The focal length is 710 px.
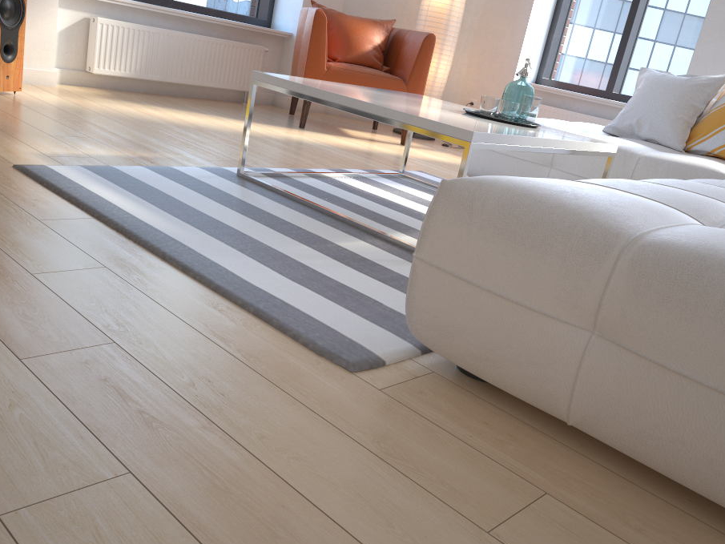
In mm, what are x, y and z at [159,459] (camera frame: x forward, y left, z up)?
(1041, 299, -275)

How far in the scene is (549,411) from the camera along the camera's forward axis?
1.35 meters

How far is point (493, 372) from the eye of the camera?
141 cm

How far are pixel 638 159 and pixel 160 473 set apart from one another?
290cm

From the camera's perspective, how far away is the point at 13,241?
175 cm

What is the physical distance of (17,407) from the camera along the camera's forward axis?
42.9 inches

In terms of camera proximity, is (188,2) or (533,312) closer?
(533,312)

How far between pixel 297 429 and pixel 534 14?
5.18 m

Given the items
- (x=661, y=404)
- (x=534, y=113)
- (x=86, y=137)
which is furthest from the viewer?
(x=86, y=137)

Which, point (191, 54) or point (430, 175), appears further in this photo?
point (191, 54)

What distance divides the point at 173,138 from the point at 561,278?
107 inches

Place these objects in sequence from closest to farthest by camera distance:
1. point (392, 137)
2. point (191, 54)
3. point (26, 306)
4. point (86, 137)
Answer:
1. point (26, 306)
2. point (86, 137)
3. point (191, 54)
4. point (392, 137)

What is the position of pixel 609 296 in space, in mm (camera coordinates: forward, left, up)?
(1225, -423, -41)

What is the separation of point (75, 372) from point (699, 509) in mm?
1097

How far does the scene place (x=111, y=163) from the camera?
109 inches

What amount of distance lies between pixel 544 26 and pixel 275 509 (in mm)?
5539

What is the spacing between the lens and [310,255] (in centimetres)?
210

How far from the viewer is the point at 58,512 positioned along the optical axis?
90 cm

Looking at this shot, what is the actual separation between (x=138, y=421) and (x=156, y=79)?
430cm

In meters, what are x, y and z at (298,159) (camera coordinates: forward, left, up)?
(3.69, 0.33, 0.58)

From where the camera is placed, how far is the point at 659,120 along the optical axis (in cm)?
380

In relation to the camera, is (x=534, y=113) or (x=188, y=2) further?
(x=188, y=2)

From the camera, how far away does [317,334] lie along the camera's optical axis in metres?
1.56
